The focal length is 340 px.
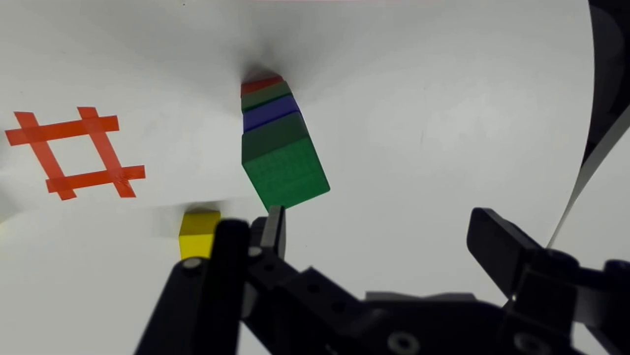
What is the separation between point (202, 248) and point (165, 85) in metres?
0.207

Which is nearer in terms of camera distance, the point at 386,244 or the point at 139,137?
the point at 139,137

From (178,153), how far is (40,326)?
37.4 centimetres

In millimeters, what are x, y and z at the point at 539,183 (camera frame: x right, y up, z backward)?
(387, -11, -567)

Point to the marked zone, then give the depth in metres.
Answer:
[106, 150], 0.405 metres

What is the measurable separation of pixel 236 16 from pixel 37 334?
56.7cm

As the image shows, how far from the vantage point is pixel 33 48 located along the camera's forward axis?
34.1 cm

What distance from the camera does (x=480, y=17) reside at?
0.411 m

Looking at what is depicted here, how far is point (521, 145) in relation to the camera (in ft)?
1.709

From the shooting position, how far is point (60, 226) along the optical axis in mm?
444

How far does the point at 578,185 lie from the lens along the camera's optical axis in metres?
0.593

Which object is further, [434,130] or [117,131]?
[434,130]

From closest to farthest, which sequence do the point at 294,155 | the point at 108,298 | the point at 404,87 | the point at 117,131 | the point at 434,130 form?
the point at 294,155 < the point at 117,131 < the point at 404,87 < the point at 434,130 < the point at 108,298

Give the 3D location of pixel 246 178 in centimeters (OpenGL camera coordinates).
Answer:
(-8.6, -0.2, -45.9)

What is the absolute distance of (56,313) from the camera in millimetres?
513

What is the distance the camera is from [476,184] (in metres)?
0.542

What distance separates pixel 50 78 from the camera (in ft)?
1.172

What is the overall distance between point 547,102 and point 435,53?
204mm
